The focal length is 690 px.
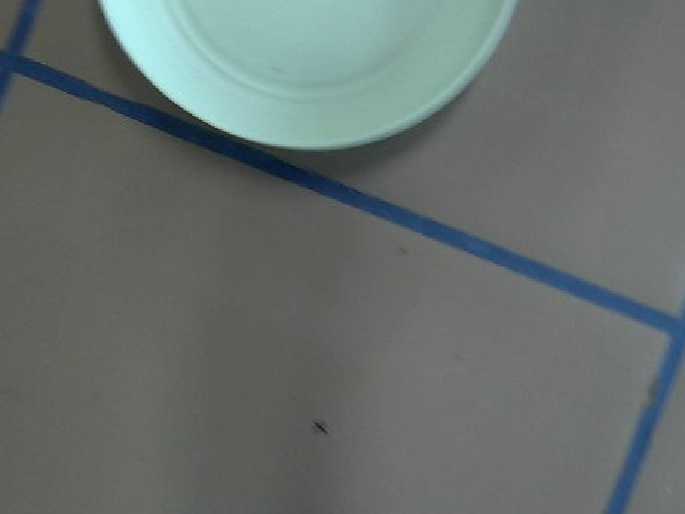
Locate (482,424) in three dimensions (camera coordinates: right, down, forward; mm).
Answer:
(78, 93, 387)

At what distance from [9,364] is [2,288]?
4.3cm

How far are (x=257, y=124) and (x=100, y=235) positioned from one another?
11.3 centimetres

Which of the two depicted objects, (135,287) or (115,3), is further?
(135,287)

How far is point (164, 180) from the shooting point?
0.390 metres

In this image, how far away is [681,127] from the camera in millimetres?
376

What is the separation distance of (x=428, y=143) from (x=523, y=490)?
0.659 feet

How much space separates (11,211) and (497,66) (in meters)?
0.287

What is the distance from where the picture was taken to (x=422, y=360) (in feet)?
1.270

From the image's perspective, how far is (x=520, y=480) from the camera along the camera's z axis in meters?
0.387

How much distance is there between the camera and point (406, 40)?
372mm

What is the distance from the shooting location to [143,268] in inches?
15.45

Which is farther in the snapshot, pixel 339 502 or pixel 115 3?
pixel 339 502

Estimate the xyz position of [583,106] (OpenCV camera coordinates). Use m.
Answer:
(0.135, -0.084, 0.378)

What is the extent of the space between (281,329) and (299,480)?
8.5 cm

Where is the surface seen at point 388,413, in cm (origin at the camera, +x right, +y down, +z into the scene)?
(2.6, 8.7, 38.9)

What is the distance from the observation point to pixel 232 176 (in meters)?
0.388

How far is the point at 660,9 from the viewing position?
0.374 m

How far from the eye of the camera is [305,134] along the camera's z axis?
35.8cm
